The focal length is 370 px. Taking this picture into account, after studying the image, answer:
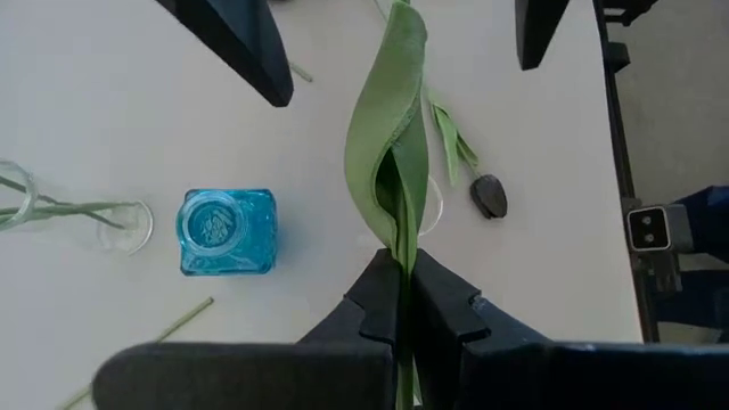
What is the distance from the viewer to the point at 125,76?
15.22 inches

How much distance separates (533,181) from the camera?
40.1cm

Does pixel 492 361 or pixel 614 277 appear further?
pixel 614 277

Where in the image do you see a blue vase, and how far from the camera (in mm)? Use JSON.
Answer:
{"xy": [228, 231], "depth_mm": 248}

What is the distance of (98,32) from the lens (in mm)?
392

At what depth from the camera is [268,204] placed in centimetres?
28.5

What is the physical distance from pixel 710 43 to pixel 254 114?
194.7 cm

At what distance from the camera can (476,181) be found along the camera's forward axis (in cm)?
37.8

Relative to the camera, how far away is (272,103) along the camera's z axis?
113 mm

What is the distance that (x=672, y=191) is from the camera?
133.8 centimetres

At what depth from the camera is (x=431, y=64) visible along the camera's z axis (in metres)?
0.417

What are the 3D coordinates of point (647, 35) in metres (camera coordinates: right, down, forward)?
(1.122, -0.693, 1.462)

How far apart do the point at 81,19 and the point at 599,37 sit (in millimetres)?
592

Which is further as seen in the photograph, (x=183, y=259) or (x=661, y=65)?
(x=661, y=65)

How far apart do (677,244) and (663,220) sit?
0.025 metres

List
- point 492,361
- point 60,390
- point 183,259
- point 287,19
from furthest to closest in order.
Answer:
point 287,19 → point 60,390 → point 183,259 → point 492,361

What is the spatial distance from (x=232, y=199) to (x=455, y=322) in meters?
0.216

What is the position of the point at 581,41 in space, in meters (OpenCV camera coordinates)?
(0.256, -0.200, 0.436)
